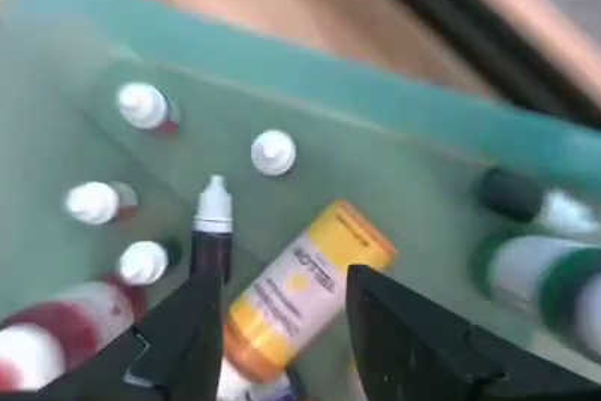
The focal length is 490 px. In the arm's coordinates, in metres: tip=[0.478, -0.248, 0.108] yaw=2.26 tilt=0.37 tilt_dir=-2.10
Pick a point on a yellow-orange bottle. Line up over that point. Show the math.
Yellow-orange bottle: pixel (289, 302)
Going straight down, the gripper lands at: (305, 252)
Error right in the picture ≈ -0.006 m
Error up in the picture ≈ -0.020 m
Picture right, in the arm's axes = (cos(yaw), sin(yaw)) = (cos(2.26), sin(2.26)) = (-0.636, 0.772)
Picture up, in the arm's axes = (-sin(yaw), cos(yaw)) = (-0.772, -0.636)
Move = error right × picture right + error up × picture up = -0.006 × (-0.636, 0.772) + (-0.020) × (-0.772, -0.636) = (0.019, 0.008) m
Target = tip + move = (0.478, -0.248) + (0.019, 0.008) = (0.497, -0.240) m
Distance to move = √(0.019² + 0.008²) = 0.021 m
Lined up already (within 0.02 m)? 0.021 ≥ 0.02, so no
